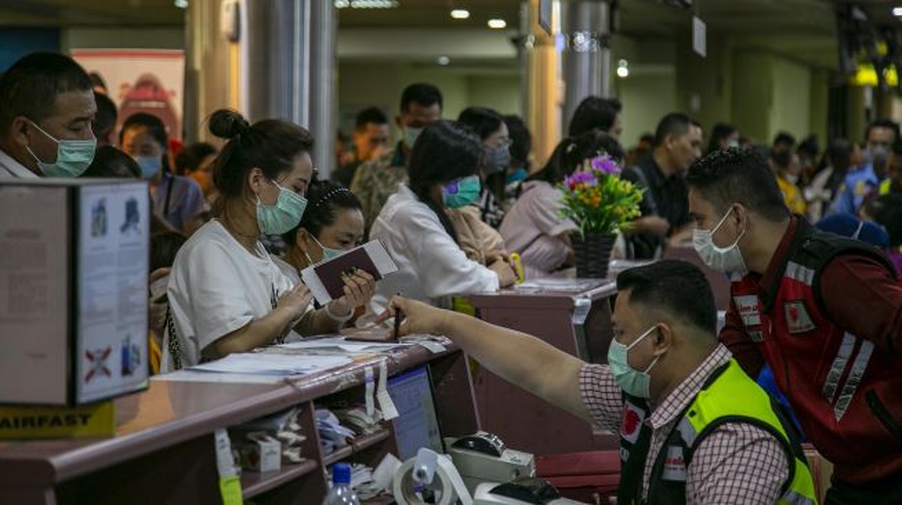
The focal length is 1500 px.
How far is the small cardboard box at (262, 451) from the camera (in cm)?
326.8
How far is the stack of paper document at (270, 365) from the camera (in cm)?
359.4
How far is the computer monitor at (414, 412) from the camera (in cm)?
414.1
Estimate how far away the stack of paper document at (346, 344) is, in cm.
403.9
